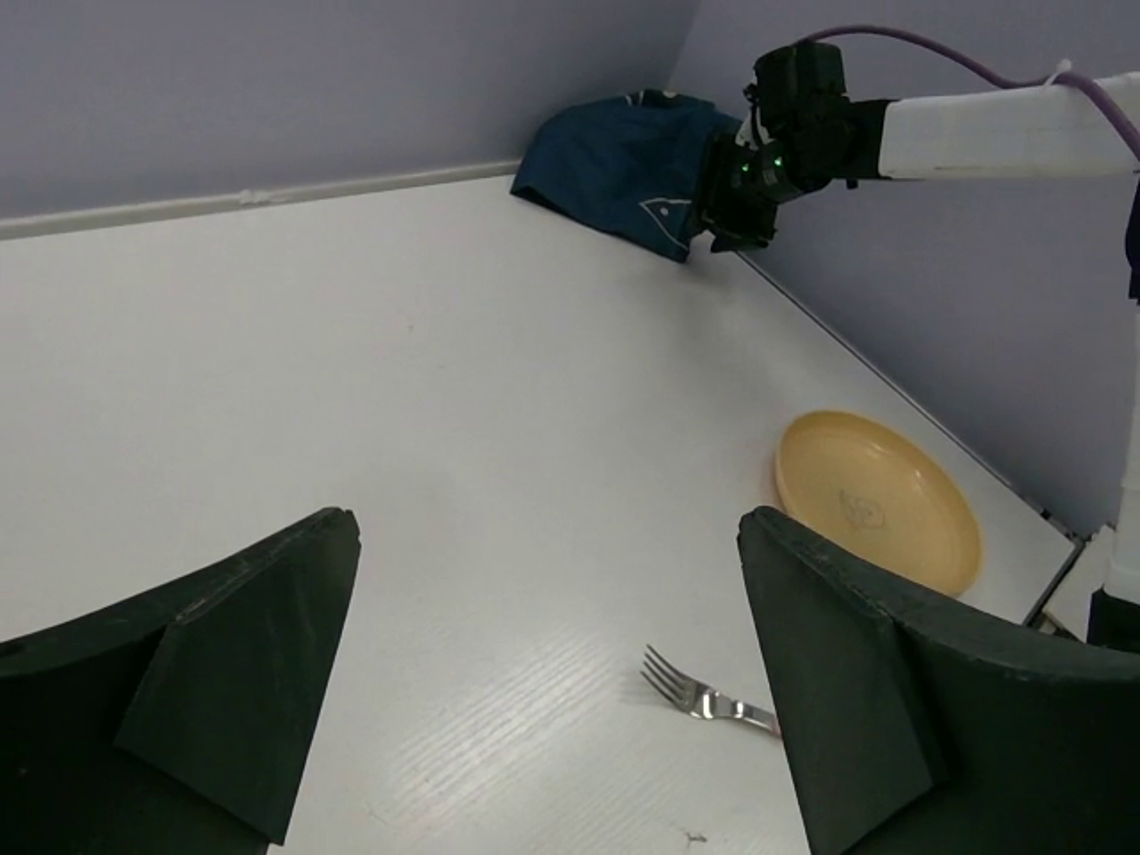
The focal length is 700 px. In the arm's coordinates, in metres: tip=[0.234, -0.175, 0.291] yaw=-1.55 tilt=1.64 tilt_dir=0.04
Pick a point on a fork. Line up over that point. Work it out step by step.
Fork: pixel (686, 693)
Going straight down, the gripper lands at: (400, 842)
Offset right in the picture ≈ 0.167 m
Offset up in the picture ≈ 0.097 m
Picture right, in the arm's axes = (cos(yaw), sin(yaw)) = (cos(-1.55), sin(-1.55)) = (0.021, -1.000)
Picture up, in the arm's axes = (-sin(yaw), cos(yaw)) = (1.000, 0.021)
Move = offset right × picture right + offset up × picture up = 0.167 × (0.021, -1.000) + 0.097 × (1.000, 0.021) = (0.101, -0.165) m
Target = tip + move = (0.234, -0.175) + (0.101, -0.165) = (0.335, -0.340) m
Length of the move = √(0.101² + (-0.165)²) = 0.193 m
Lined up before the move (within 0.02 m)? 0.193 ≥ 0.02, so no
